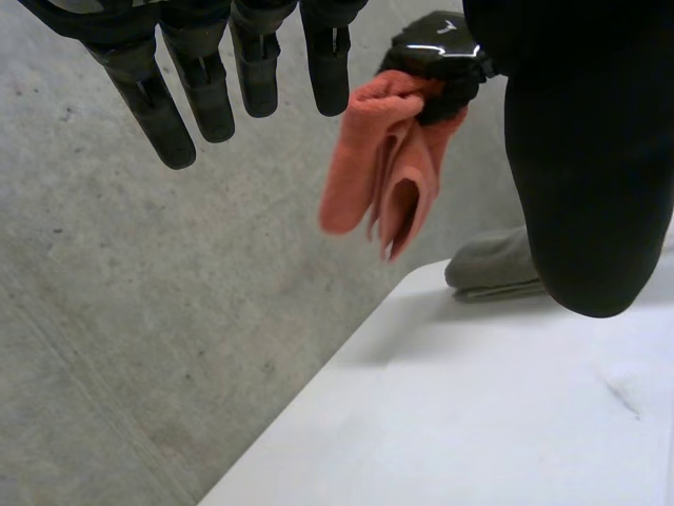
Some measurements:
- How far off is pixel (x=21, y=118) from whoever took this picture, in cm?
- 56.0 cm
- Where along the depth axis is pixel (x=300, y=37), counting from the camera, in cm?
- 93.9 cm
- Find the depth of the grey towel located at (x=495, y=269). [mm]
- 594 mm
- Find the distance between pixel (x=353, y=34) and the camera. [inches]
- 41.7 in
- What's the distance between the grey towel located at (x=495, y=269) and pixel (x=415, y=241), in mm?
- 448 mm
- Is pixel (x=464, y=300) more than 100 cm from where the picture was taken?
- Nope
